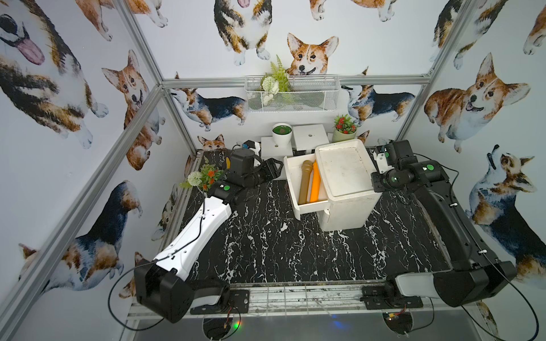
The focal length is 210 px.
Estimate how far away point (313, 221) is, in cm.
95.6
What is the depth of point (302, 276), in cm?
80.9
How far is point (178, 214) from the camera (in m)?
1.006
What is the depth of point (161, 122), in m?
0.949
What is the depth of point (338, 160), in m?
0.867
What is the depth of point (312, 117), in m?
1.115
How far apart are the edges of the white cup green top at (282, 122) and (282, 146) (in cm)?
12.0
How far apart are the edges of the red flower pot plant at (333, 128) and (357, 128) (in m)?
0.108
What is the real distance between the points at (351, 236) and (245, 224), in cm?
46.2
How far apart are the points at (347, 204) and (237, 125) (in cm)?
71.2
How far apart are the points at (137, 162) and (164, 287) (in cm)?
57.3
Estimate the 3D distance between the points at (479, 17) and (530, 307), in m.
0.880
